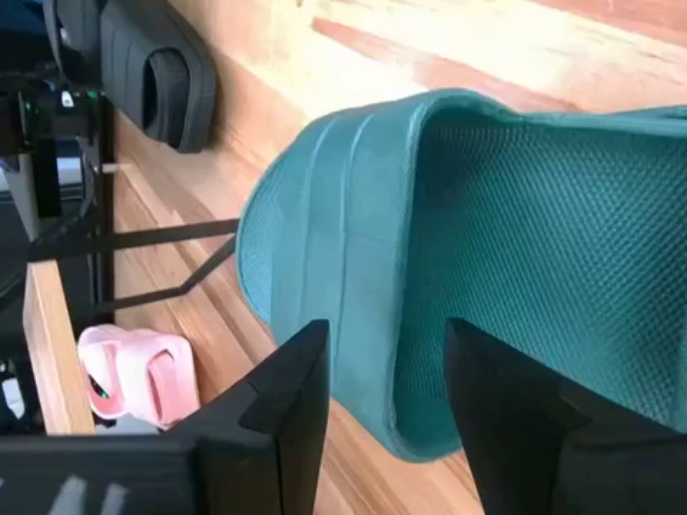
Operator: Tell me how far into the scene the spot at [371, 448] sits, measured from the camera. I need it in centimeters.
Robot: Roughly 29.4 cm.
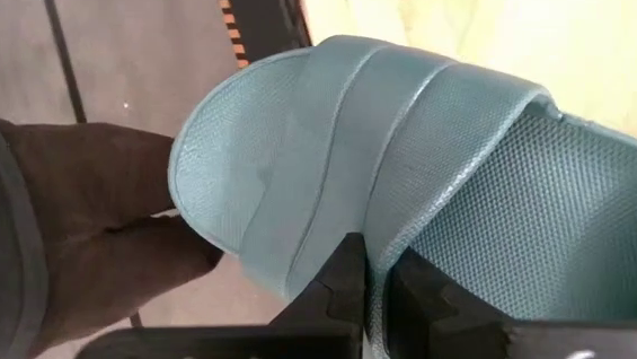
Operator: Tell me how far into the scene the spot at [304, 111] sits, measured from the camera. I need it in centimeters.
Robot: Roughly 12.9 cm.
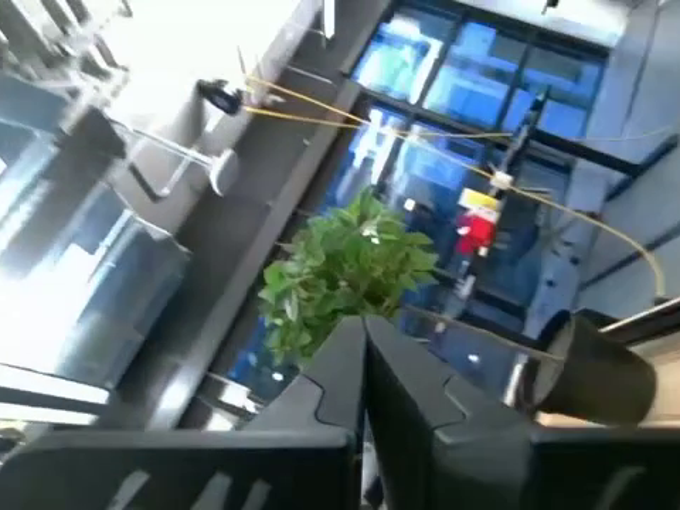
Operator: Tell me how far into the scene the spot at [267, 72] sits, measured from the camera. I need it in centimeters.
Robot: Roughly 426.9 cm.
